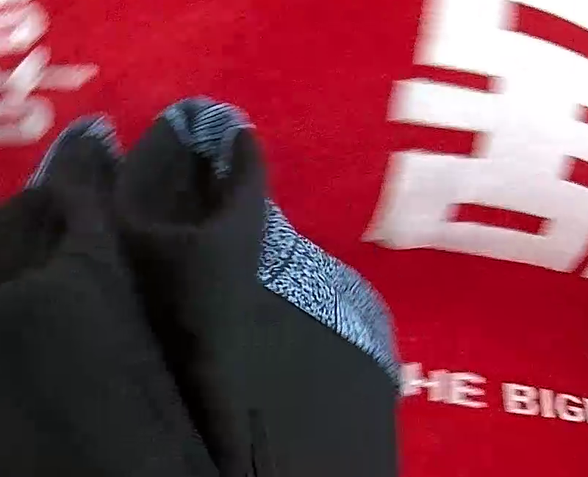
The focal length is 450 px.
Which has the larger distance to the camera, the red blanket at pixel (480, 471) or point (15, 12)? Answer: The red blanket at pixel (480, 471) is farther.
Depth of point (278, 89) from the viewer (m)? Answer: Looks like 0.237 m.
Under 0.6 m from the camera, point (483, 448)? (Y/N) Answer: Y
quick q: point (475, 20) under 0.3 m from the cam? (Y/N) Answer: Y
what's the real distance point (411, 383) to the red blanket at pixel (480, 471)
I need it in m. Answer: It comes to 0.076 m.
